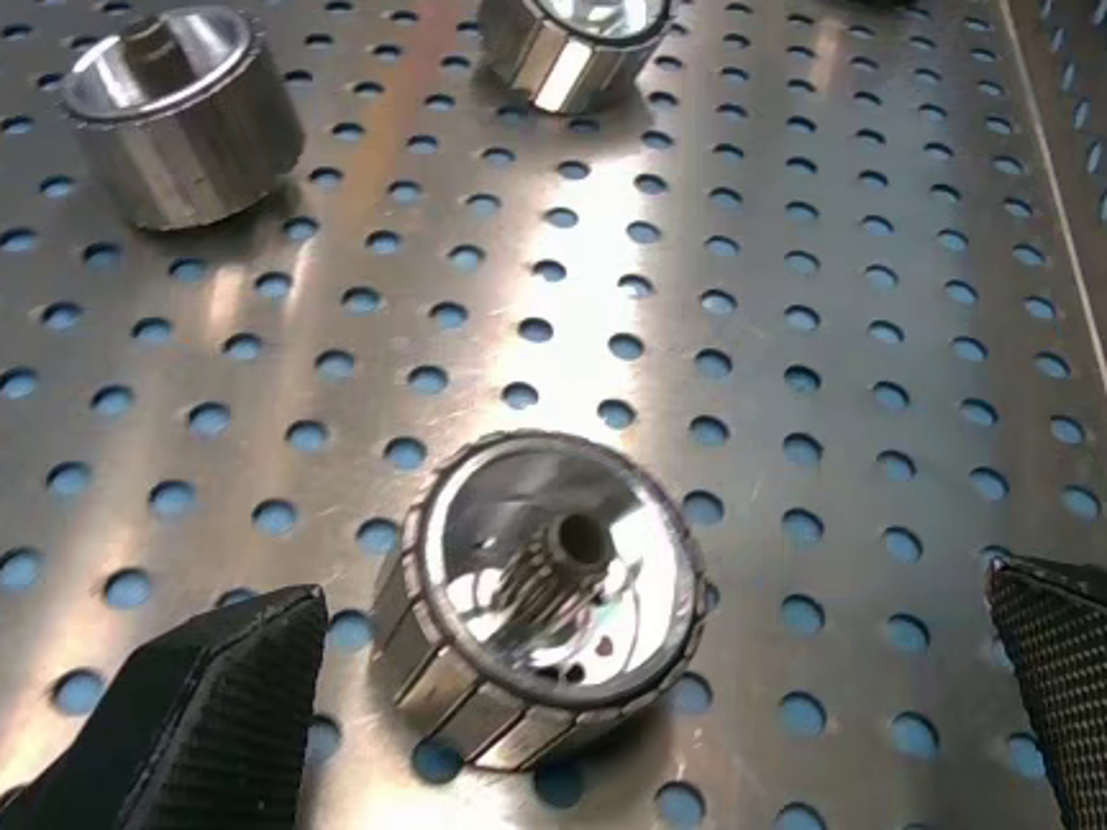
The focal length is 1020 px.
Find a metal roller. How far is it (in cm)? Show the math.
Location: (539, 613)
Edge pixels: (445, 742), (629, 465)
Span in pixels = sqrt((629 - 445)^2 + (742 - 465)^2) = 333 px
Physical span ≈ 3.9 cm
Distance = focal length * physical span / span in pixels = 1020 * 3.9 / 333 = 11.9 cm
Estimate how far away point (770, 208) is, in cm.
19.3
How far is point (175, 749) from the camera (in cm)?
6.8
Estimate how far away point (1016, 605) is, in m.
0.100
